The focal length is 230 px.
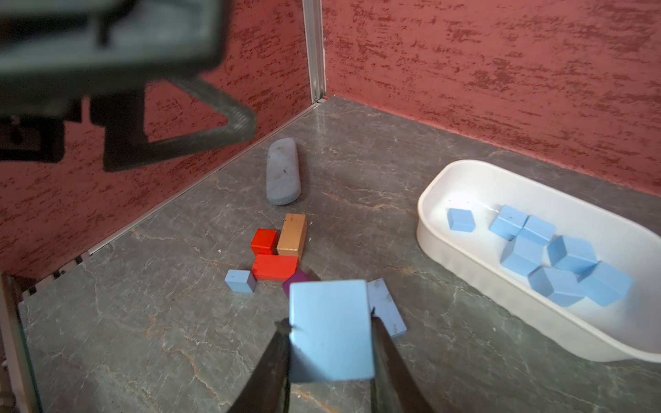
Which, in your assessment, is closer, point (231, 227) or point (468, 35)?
point (231, 227)

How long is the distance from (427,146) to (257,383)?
1.668ft

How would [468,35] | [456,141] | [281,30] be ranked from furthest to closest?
[281,30] > [456,141] > [468,35]

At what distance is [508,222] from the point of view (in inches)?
12.44

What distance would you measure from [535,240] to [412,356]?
0.219 metres

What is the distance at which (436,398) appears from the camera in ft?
0.743

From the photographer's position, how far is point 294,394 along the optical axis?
234 mm

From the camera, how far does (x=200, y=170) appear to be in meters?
0.531

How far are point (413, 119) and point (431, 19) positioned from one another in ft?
0.631

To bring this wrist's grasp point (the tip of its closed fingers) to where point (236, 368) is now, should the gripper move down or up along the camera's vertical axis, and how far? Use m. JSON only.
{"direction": "down", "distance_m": 0.118}

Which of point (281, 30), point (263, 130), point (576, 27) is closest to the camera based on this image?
point (576, 27)

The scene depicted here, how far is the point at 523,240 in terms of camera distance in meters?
0.295

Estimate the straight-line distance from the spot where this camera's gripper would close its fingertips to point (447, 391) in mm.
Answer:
219

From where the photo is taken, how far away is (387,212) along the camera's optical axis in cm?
38.0

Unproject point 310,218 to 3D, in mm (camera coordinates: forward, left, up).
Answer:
(381, 25, -24)

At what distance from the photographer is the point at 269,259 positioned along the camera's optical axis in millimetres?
318

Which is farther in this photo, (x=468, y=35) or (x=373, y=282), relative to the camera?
(x=468, y=35)

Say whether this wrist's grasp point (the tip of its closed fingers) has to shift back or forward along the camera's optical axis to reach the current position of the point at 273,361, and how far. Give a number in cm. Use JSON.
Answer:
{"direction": "back", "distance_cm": 2.4}

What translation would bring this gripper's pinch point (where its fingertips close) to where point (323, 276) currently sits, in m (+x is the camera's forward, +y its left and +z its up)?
(0.220, 0.004, -0.043)

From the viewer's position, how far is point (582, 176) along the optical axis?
0.405m

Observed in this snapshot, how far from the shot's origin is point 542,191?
12.19 inches

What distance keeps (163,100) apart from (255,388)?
0.499m

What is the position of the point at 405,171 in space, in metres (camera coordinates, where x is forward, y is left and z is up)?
(0.440, -0.151, 0.054)

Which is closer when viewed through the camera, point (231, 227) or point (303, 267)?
point (303, 267)

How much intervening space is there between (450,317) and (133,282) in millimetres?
421

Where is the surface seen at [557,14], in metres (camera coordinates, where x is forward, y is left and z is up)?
(0.341, -0.341, 0.257)

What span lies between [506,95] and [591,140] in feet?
0.495
